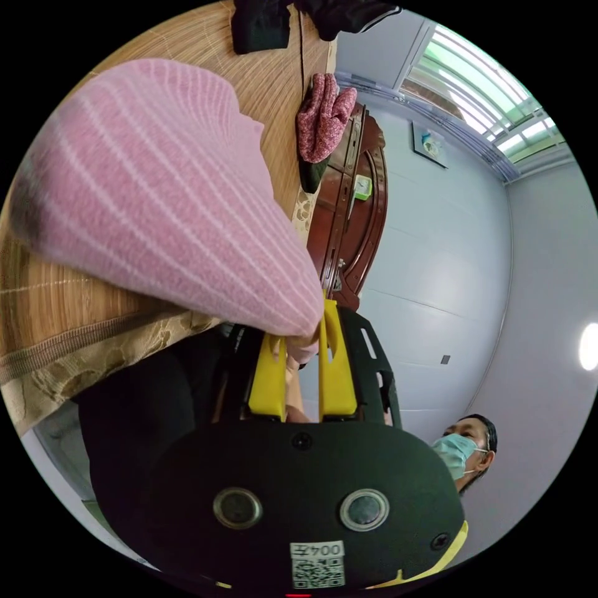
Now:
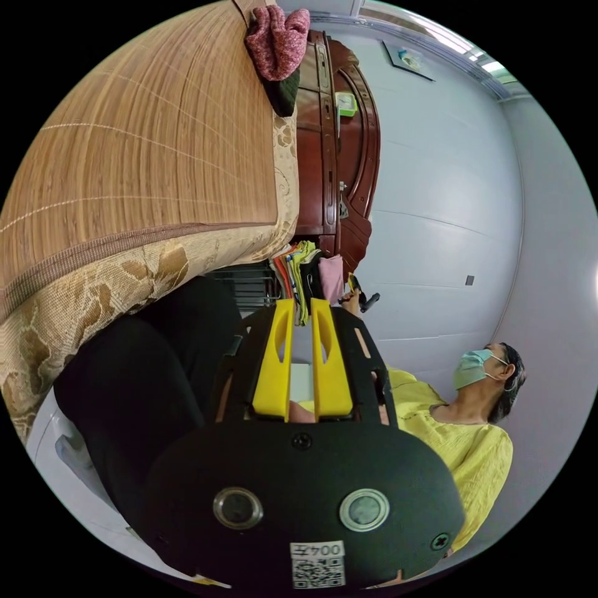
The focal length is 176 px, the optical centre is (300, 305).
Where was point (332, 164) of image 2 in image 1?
[337, 243]
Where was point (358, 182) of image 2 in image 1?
[356, 261]
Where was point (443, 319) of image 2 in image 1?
[414, 394]
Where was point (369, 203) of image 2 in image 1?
[362, 281]
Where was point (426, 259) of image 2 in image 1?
[405, 337]
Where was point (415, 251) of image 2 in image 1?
[396, 330]
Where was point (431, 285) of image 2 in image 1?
[407, 362]
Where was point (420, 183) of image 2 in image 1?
[411, 268]
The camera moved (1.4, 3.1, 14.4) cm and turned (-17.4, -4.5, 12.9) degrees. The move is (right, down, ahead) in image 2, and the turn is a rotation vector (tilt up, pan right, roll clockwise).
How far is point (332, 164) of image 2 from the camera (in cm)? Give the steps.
In image 1: (337, 243)
Lens distortion: too large to triangulate
Estimated depth ≈ 103.3 cm
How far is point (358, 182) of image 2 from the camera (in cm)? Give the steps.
In image 1: (356, 261)
Lens distortion: too large to triangulate
Estimated depth ≈ 122.2 cm
